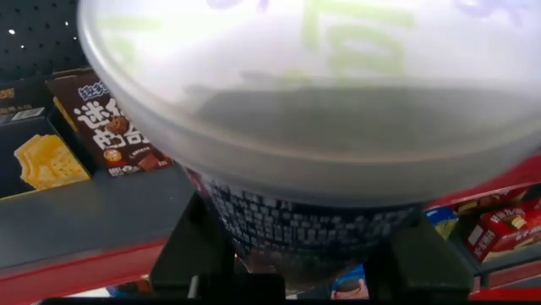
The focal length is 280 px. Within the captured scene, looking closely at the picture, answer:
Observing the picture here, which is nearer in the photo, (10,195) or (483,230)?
(10,195)

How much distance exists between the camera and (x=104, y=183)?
1.233ft

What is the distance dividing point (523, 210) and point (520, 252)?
0.418ft

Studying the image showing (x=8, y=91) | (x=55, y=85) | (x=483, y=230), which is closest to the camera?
(x=55, y=85)

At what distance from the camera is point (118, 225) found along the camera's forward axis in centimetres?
32.5

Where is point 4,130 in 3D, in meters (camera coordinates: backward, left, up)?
(-0.317, 0.309, 0.029)

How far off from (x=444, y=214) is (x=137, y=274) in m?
0.602

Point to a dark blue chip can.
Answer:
(295,224)

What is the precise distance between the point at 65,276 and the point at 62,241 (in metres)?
0.040

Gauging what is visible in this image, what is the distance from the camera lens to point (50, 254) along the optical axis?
30.3cm

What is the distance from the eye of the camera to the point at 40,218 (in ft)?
1.115

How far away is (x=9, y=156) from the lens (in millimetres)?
337

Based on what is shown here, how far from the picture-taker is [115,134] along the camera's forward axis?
1.107 ft

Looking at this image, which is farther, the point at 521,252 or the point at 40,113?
the point at 521,252

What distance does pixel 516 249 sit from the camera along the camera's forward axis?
0.651 metres

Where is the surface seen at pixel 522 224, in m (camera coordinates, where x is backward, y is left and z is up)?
(-0.597, -0.544, -0.149)

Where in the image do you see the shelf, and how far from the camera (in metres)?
(84, 221), 0.333 metres

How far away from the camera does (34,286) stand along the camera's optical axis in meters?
0.295

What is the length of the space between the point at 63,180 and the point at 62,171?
1.7 cm

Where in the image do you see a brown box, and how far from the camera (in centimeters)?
[111, 127], 33.0 centimeters
